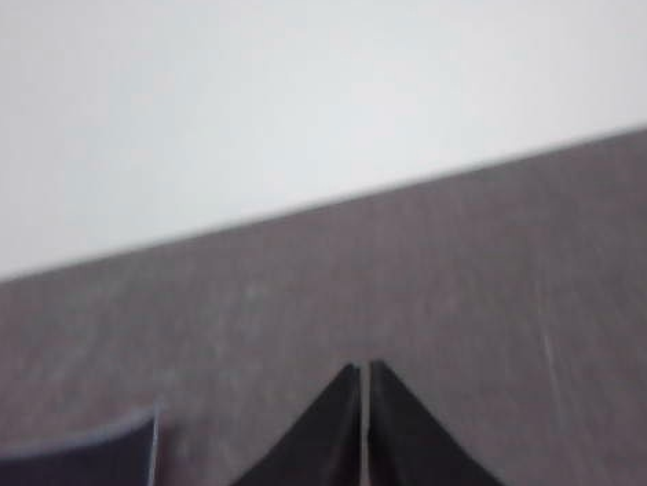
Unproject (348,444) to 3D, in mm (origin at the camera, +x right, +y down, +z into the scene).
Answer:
(4, 30, 94)

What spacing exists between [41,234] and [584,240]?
0.652 metres

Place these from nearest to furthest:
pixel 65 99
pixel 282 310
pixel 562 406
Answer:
1. pixel 562 406
2. pixel 282 310
3. pixel 65 99

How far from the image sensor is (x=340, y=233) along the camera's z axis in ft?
2.342

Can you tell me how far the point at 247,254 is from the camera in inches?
28.78

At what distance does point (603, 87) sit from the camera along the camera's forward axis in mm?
716

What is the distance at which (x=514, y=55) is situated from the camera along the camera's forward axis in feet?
2.309

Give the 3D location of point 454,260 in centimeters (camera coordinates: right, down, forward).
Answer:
(12.6, 1.7, 59.0)

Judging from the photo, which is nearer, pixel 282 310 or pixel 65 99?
pixel 282 310

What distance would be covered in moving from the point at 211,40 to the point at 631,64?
482mm

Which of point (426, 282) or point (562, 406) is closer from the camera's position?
point (562, 406)

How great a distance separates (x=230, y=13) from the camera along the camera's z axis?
2.259 feet

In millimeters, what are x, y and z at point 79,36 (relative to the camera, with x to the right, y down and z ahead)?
(-267, -227, 703)

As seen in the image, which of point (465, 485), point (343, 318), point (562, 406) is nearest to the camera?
point (465, 485)

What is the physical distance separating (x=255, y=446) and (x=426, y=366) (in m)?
0.137

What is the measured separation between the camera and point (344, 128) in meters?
0.750

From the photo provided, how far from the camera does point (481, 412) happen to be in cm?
41.5

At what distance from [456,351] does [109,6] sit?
1.705 feet

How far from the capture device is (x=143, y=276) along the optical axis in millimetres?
749

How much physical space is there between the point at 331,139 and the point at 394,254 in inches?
7.63

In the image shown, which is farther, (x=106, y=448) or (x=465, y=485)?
(x=106, y=448)

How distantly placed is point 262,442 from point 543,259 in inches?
11.48

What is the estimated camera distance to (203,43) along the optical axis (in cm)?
70.5
